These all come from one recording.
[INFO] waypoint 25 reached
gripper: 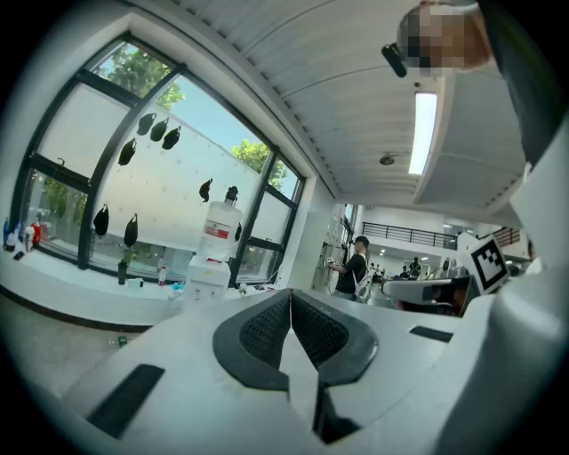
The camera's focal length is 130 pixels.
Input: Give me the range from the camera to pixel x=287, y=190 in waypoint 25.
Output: Approximately 2.42 meters.
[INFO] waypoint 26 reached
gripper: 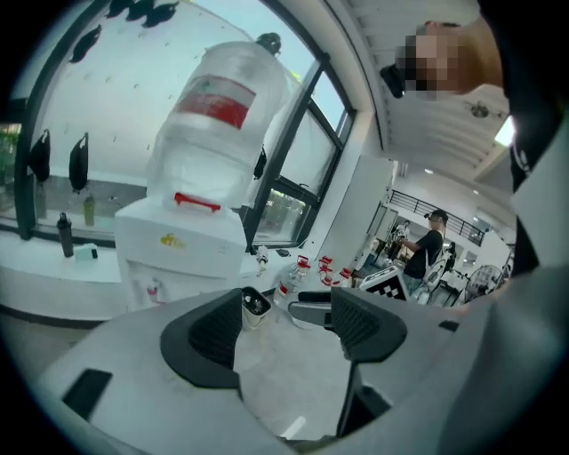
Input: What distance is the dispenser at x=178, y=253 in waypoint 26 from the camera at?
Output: Approximately 0.23 meters.
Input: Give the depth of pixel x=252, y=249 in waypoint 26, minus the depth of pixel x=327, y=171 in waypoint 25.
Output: -1.37 meters.
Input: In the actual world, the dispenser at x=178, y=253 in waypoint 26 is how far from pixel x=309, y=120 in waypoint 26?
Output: Approximately 1.45 meters.
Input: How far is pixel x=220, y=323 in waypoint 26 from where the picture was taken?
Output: Approximately 0.06 meters.
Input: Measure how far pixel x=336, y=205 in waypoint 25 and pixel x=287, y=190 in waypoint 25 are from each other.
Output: Approximately 1.84 meters.
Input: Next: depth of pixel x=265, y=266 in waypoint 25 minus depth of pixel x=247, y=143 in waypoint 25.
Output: Approximately 0.65 meters.
